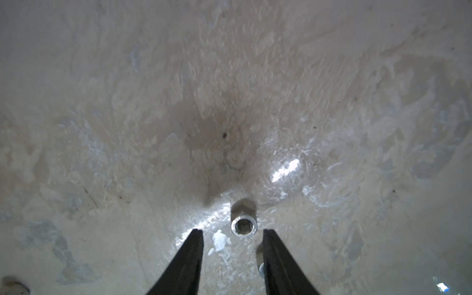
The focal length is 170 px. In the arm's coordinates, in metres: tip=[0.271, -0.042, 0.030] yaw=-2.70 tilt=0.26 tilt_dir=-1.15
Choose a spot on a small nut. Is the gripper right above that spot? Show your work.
Small nut: at (244, 225)
Going straight down, the gripper lands at: (234, 223)
Gap right in the picture ≈ 0.007 m
Gap up in the picture ≈ -0.002 m
Picture right, in the arm's axes = (cos(yaw), sin(yaw)) = (cos(-2.70), sin(-2.70)) = (-0.904, -0.427)
Picture up, in the arm's axes = (-sin(yaw), cos(yaw)) = (0.427, -0.904)
Move = gap right · picture right + gap up · picture up = 0.007 · (-0.904, -0.427) + (-0.002) · (0.427, -0.904) = (-0.007, -0.001) m
Target = tip + move = (0.271, -0.042) + (-0.007, -0.001) = (0.264, -0.043) m
Distance to move = √((-0.007)² + (-0.001)²) = 0.007 m
Lined up (within 0.02 m)? 0.007 < 0.02, so yes
